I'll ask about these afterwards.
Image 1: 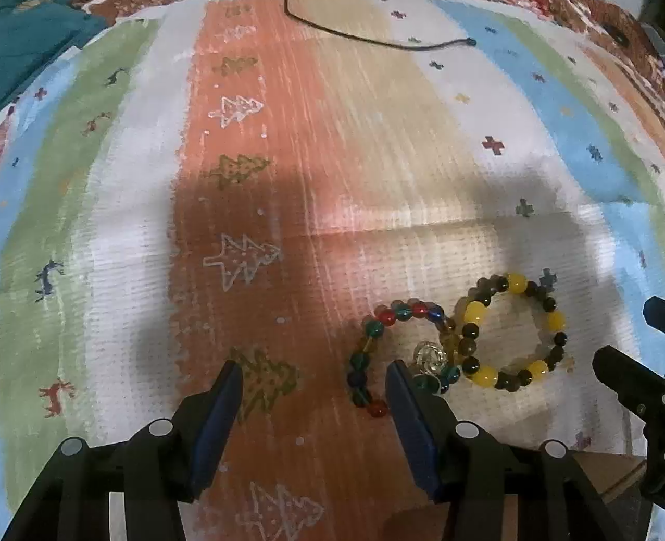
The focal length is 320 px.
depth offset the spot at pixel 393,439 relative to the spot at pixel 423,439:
0.067 metres.
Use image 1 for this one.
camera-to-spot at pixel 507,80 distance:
0.259 metres.
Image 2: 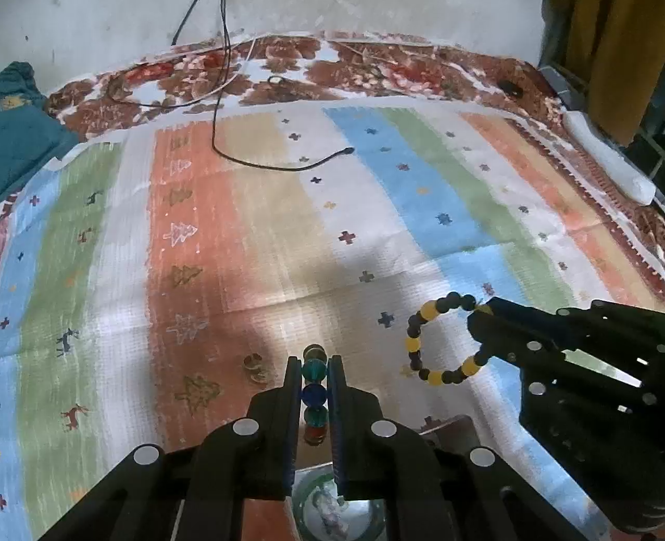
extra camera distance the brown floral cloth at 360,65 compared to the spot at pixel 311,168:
0.260 metres.
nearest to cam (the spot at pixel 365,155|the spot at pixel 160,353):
The spot at pixel 160,353.
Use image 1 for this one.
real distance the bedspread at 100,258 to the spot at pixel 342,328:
0.157 metres.
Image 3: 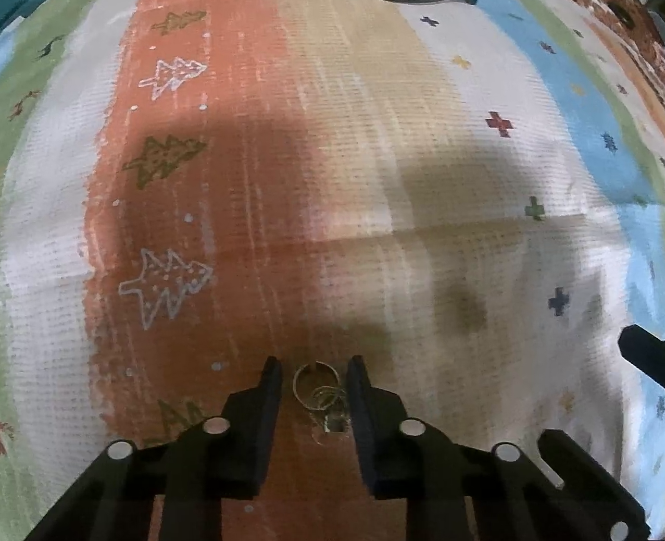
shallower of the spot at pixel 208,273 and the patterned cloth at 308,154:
The spot at pixel 208,273.
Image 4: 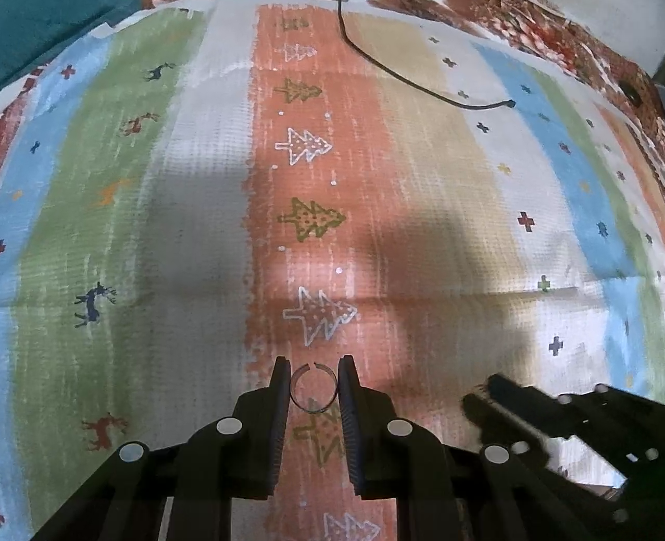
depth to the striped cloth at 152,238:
0.182 metres.
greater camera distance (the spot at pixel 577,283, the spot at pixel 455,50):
The spot at pixel 455,50.
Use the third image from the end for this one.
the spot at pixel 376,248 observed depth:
0.371 metres.
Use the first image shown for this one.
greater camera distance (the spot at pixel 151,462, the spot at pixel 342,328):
The spot at pixel 342,328.
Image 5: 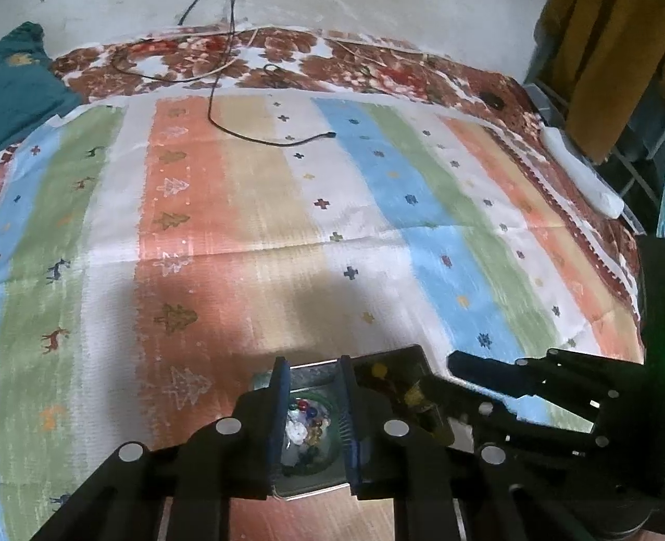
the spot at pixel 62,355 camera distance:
0.216 metres.
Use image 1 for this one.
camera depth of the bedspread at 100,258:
0.164 metres.
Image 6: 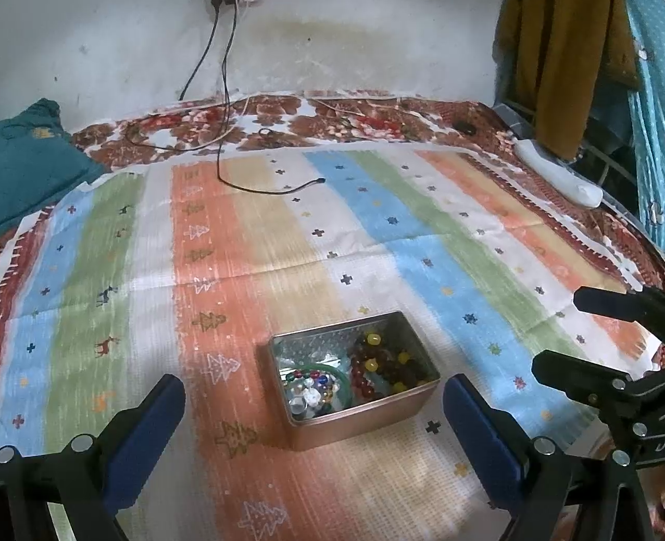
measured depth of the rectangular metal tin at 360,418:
0.252 metres.
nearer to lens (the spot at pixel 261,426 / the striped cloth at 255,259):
The spot at pixel 261,426.
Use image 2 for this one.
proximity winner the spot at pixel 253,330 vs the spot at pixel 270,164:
The spot at pixel 253,330.
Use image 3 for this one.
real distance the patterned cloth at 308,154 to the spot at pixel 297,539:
0.174 metres.
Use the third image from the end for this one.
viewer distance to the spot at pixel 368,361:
0.182 metres.
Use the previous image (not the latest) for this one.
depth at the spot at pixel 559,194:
0.722 metres.
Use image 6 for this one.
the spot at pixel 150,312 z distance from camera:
0.354 metres.
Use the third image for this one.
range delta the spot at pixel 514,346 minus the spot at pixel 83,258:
0.020 metres.
